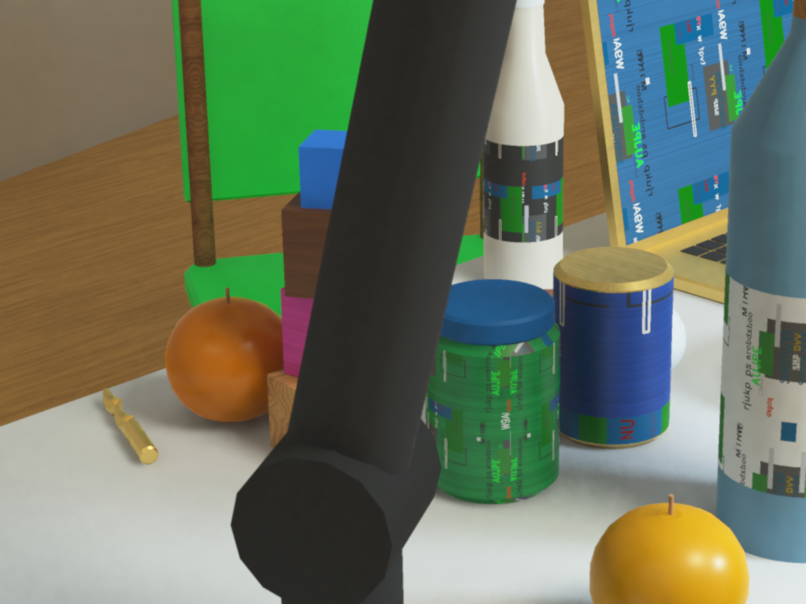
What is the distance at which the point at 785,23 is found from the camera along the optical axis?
1.63m

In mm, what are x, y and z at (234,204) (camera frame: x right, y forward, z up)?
(-363, 4247, 210)

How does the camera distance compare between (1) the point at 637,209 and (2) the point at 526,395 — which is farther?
(1) the point at 637,209

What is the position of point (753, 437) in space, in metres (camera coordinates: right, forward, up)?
(0.190, 1.062, -0.073)

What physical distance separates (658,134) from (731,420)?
19.37 inches

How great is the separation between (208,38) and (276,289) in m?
0.32

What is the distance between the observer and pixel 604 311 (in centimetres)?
118.1

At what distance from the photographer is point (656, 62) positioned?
1.52 m

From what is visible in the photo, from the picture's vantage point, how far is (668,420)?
1234mm

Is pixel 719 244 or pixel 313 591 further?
pixel 719 244

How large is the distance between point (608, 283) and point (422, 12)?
42.3 cm

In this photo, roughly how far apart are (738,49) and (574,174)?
2.82 m

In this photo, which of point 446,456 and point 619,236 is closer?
point 446,456

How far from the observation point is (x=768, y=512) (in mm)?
1071

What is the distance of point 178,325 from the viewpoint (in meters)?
1.25

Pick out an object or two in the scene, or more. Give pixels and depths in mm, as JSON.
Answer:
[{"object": "jar", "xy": [497, 392], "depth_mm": 1118}, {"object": "bottle", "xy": [524, 160], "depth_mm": 1440}]

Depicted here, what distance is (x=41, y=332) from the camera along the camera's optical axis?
11.707ft

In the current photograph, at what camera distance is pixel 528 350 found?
1116 millimetres
